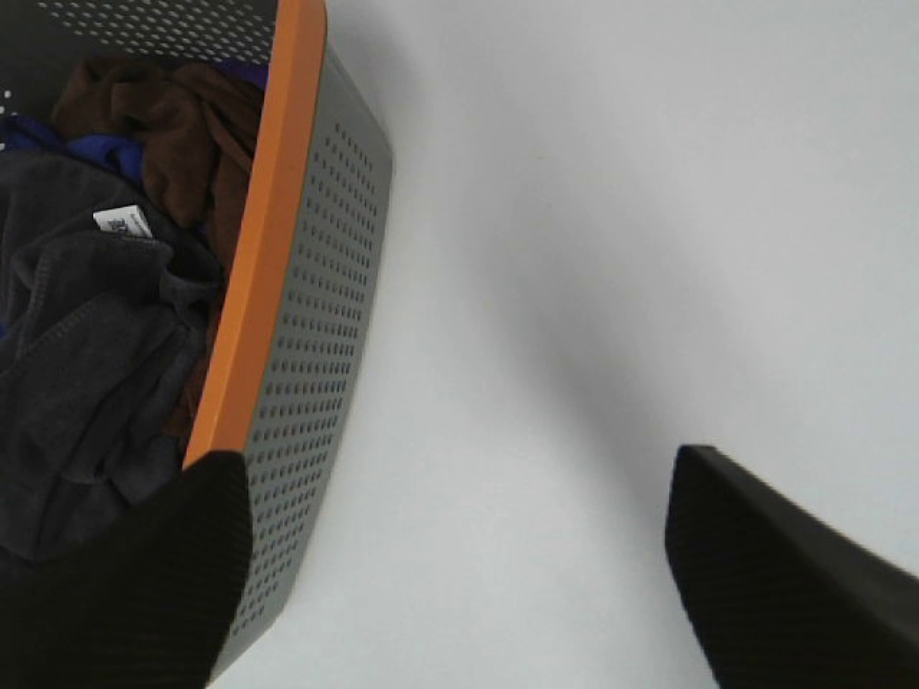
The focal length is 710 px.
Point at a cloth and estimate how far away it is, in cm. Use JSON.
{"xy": [193, 115], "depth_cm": 39.3}
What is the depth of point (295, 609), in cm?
43.7
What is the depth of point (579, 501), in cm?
41.3
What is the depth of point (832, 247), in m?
0.404
